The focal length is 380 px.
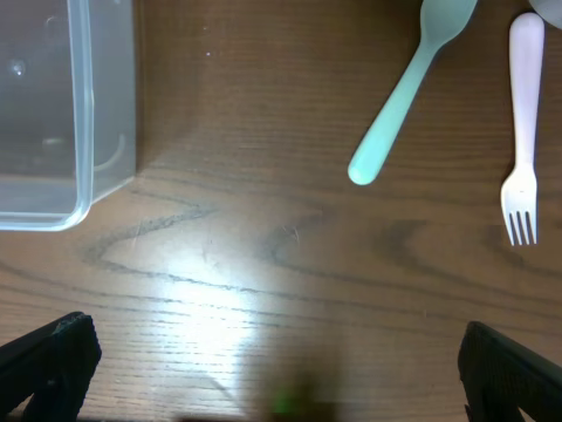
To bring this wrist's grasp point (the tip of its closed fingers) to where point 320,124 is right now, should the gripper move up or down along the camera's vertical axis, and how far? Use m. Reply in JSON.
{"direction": "up", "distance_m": 0.097}

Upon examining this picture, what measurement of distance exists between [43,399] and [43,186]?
248 millimetres

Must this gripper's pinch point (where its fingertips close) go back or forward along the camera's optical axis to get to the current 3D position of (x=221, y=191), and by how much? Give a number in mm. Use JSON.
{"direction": "forward", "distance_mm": 192}

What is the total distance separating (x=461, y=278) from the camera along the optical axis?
0.300 m

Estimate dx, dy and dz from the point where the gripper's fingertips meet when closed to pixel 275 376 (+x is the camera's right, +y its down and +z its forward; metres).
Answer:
(-0.002, 0.106, 0.226)

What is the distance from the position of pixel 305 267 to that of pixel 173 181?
12.1cm

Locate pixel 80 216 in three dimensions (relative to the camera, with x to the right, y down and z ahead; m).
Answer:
(-0.102, 0.003, 0.190)

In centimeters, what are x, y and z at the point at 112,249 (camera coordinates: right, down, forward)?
(-13.3, 3.0, 29.8)

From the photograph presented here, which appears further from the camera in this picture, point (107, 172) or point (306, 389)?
point (306, 389)

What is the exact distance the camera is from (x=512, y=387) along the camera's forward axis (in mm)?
76

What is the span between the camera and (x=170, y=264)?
300 millimetres

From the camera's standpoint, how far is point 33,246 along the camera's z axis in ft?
0.981

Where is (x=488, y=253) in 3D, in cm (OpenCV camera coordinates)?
(16.0, 3.3, 29.5)

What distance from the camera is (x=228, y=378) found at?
322 mm

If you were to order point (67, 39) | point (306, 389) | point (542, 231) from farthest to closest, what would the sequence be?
point (306, 389) → point (542, 231) → point (67, 39)

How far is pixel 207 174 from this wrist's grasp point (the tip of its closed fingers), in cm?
20.6

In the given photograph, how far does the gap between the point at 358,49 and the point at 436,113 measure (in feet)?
0.233

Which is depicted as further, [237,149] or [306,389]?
[306,389]

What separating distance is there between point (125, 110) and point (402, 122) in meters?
0.200

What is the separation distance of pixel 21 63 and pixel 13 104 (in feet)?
0.099

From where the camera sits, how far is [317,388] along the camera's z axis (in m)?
0.323

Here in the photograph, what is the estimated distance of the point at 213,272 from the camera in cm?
30.1

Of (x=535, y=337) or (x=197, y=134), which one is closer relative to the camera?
(x=197, y=134)

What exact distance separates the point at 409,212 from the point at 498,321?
0.390 ft

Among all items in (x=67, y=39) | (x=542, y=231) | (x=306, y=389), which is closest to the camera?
(x=67, y=39)

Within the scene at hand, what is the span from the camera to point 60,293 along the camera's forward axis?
30.7cm

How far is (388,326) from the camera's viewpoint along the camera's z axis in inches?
12.19
